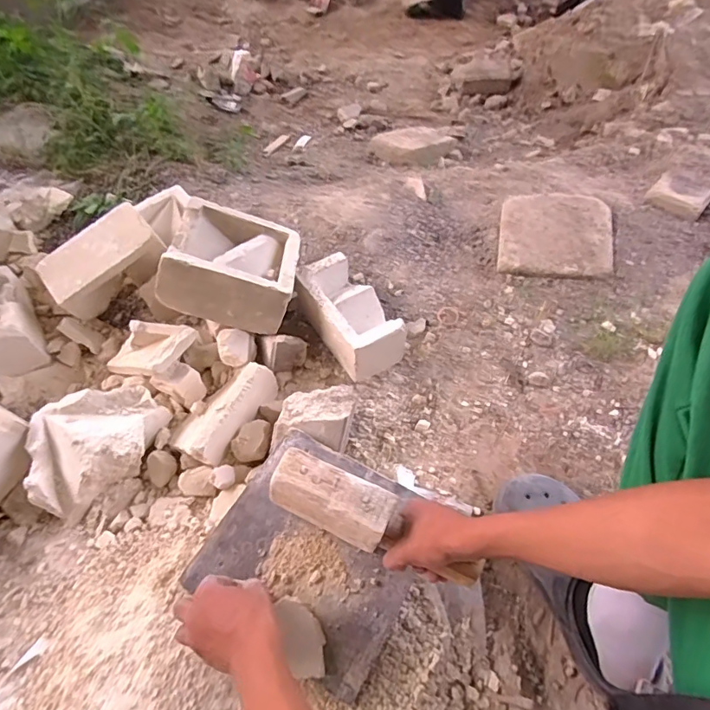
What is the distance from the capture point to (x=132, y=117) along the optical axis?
1180mm

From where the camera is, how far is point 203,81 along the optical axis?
171.8 cm

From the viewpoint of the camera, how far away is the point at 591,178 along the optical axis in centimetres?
110.9

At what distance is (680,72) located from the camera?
1307mm

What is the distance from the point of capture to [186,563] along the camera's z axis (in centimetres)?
61.8

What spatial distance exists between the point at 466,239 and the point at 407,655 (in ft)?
2.499

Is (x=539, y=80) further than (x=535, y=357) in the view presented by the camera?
Yes

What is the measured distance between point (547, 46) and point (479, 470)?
156.2 centimetres

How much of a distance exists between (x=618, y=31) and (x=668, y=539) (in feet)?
5.281

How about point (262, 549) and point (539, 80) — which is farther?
point (539, 80)

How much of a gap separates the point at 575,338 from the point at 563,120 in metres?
0.984

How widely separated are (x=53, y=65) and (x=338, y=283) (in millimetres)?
1066

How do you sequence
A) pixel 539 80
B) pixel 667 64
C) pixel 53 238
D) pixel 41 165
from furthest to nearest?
1. pixel 539 80
2. pixel 667 64
3. pixel 41 165
4. pixel 53 238

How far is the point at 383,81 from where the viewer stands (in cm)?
183.2

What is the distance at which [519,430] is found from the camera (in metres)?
0.752

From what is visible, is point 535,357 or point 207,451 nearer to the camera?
point 207,451

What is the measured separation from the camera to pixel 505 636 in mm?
583

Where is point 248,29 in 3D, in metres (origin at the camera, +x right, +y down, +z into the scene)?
(-0.429, -1.306, 2.017)

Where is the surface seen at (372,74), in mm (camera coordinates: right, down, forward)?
(66, -1041, 1858)

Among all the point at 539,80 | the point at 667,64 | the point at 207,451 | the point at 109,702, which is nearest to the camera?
the point at 109,702

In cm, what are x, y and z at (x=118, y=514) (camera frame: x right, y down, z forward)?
(-33.5, 22.7, 68.4)

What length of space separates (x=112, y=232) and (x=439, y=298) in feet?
1.925

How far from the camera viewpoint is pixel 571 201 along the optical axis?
94.7cm
